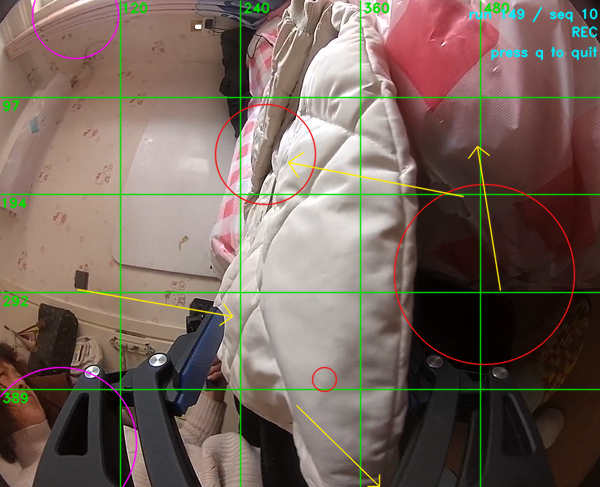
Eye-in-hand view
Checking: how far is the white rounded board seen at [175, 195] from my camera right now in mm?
1101 millimeters
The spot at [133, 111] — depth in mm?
1073 millimeters
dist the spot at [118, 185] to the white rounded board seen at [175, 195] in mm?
349 millimeters
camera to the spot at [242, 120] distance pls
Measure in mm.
1035 millimeters
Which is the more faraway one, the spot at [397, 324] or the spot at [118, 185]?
the spot at [118, 185]
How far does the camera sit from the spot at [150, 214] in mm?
1052 millimeters
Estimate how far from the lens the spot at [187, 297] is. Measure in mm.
1070 millimeters
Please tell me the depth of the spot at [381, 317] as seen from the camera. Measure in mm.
75 millimeters
